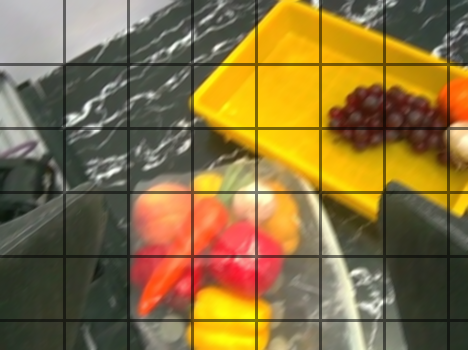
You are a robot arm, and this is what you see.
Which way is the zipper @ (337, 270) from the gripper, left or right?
Right
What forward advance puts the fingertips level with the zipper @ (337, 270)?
Approximately 13.0cm
